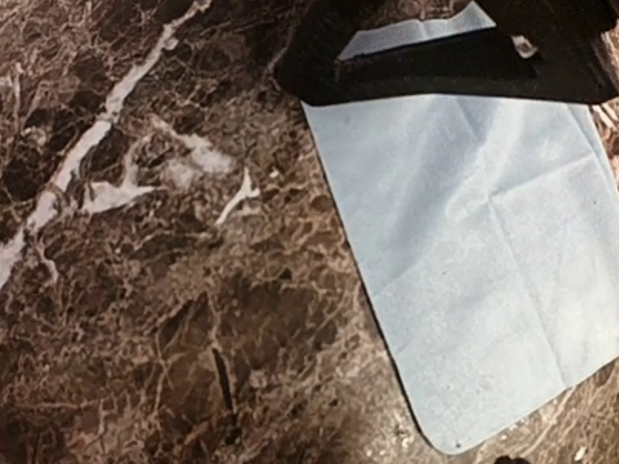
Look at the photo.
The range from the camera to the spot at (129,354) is 13.3 cm.
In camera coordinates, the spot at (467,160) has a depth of 16.1 cm.
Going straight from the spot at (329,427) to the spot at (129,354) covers 5.8 cm.
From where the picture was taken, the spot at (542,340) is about 15.5 cm away.
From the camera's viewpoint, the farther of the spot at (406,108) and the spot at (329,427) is the spot at (406,108).
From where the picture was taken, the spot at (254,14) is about 15.9 cm away.
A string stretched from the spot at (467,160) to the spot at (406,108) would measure 2.6 cm.
